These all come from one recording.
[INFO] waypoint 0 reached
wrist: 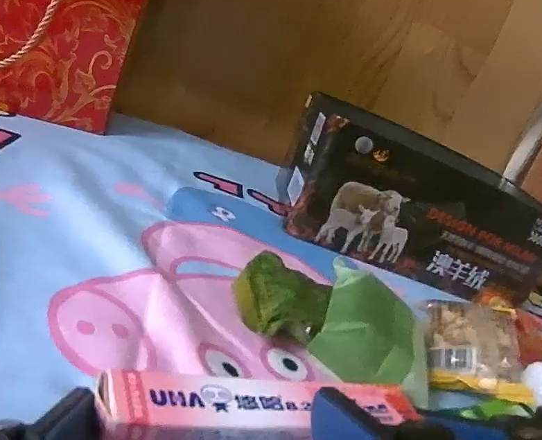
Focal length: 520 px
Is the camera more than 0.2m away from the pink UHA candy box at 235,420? no
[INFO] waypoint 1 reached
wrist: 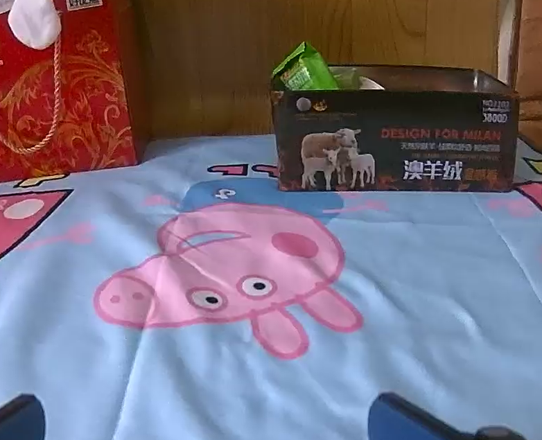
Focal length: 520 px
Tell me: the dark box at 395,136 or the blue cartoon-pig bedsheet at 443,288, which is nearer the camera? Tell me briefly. The blue cartoon-pig bedsheet, by the look of it.
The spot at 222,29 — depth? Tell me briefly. It's about 0.55m away.
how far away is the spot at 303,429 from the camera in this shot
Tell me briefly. 0.21m, roughly.
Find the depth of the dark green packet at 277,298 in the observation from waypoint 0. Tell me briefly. It's about 0.23m away.
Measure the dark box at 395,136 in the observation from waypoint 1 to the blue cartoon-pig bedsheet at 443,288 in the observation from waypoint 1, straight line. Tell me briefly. It comes to 0.14m.
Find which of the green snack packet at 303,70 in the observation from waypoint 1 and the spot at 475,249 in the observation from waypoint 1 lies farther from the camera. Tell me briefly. It would be the green snack packet at 303,70 in the observation from waypoint 1.
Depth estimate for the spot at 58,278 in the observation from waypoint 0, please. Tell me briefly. I'd say 0.20m.
